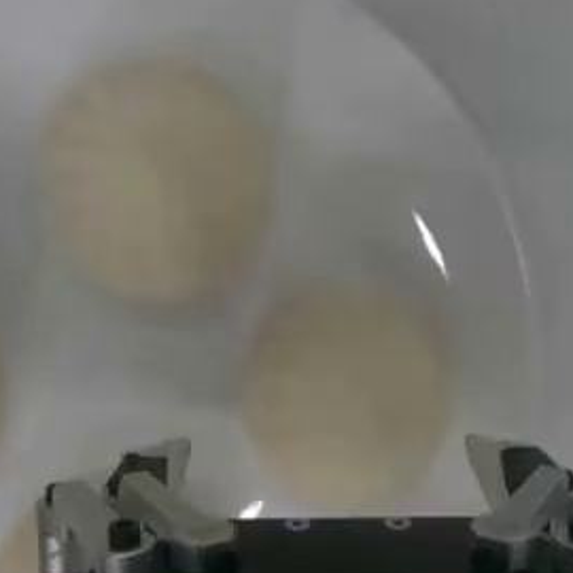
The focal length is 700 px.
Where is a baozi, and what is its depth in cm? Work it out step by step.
Location: (153, 177)
Edge pixels: (157, 62), (157, 304)
Apparent span = 304 - 62 = 242 px
Actual span ~ 8.6 cm
Depth = focal length * actual span / apparent span = 700 * 8.6 / 242 = 24.9 cm
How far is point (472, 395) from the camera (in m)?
0.286
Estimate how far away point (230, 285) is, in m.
0.261
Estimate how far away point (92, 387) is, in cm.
24.9
